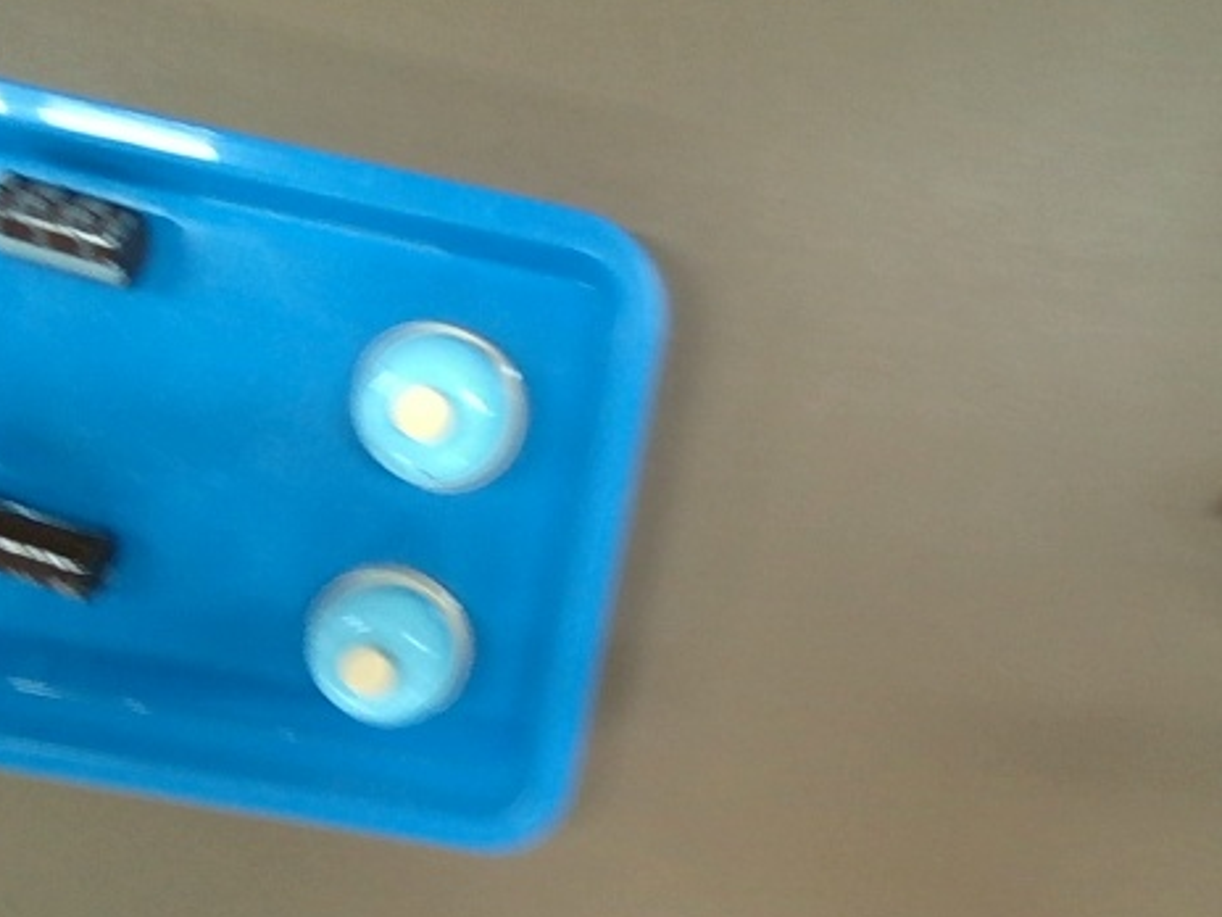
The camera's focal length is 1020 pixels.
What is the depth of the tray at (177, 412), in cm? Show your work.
Real span ≈ 27.5 cm
Edge pixels: (134, 787), (262, 140)
Span in pixels = sqrt((262 - 134)^2 + (787 - 140)^2) = 660 px
Depth = focal length * real span / span in pixels = 1020 * 27.5 / 660 = 42.5 cm
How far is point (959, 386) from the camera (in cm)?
42.5
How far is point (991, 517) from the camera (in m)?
0.440
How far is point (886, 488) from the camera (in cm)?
43.5
